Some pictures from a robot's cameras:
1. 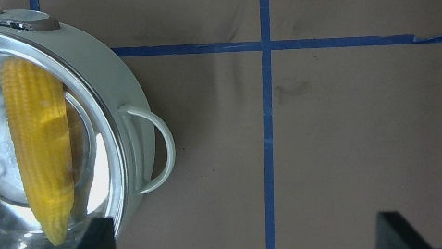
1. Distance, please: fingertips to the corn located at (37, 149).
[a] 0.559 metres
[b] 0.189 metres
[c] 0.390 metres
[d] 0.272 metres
d
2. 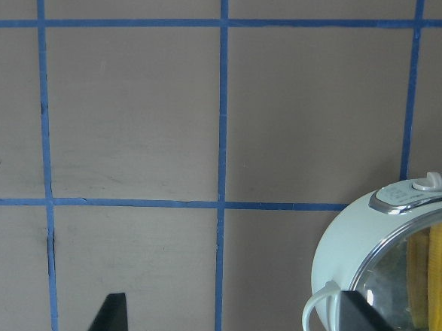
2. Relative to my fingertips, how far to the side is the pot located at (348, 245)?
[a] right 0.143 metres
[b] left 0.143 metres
a
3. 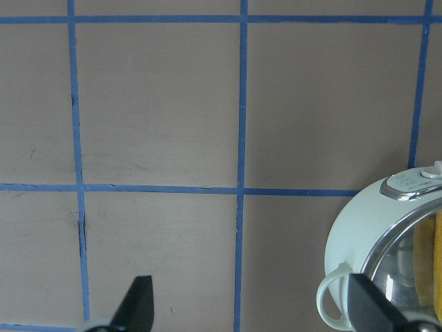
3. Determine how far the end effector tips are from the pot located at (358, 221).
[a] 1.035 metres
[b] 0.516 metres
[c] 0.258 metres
c
